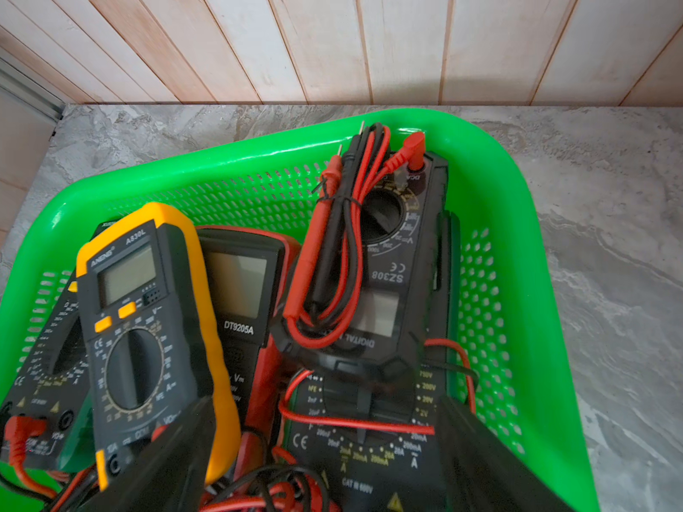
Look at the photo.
Distance from the claw tips to the basket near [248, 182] is estimated at 163 millimetres.
Aligning the claw with the red-framed multimeter near [248, 257] in the end effector's frame takes 52 millimetres left and 2 millimetres up.
The left/right gap between the gripper fingers and the yellow-trimmed grey multimeter near [145, 306] measures 96 millimetres left.
The forward distance from the fingertips along the tool axis to the red-framed multimeter near [248, 257] is 102 millimetres.
